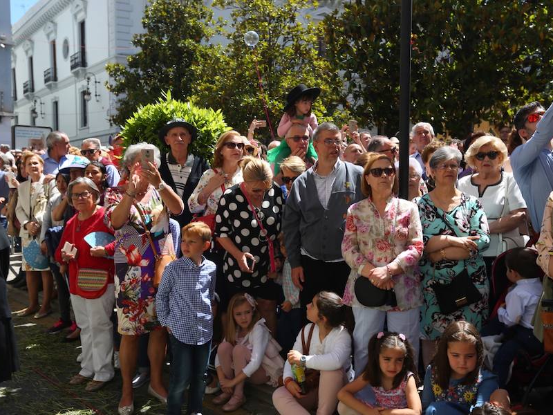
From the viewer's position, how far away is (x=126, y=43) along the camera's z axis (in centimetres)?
3155

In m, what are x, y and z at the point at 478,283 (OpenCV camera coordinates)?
(1.40, 0.53, 4.19)

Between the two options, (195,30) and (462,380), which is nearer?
(462,380)

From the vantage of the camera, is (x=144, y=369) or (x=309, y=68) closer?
(x=144, y=369)

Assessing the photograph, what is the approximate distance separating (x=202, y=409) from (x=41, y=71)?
42762 mm

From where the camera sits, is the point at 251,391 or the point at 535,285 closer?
the point at 535,285

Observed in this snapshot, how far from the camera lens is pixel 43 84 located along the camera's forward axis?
4239 centimetres

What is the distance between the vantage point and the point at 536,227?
4.31 m

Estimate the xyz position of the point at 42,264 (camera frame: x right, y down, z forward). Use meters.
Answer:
(-2.84, 0.69, 7.28)

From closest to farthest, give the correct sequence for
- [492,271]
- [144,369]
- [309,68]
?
[492,271] < [144,369] < [309,68]

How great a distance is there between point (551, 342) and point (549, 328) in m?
0.07

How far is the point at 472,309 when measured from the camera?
4.21 m

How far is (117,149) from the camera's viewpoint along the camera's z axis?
7.62m

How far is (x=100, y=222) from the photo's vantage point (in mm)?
5363

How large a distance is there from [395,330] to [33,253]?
494cm

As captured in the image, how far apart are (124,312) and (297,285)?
1372 millimetres

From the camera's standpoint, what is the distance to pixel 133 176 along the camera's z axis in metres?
4.61

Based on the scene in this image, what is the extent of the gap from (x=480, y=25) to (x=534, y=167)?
6.94m

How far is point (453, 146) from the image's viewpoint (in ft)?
14.9

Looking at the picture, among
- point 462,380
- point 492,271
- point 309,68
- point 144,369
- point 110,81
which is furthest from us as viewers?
point 110,81

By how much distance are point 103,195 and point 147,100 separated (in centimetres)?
1760

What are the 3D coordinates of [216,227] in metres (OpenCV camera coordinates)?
(-0.49, 0.16, 4.90)

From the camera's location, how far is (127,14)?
1239 inches
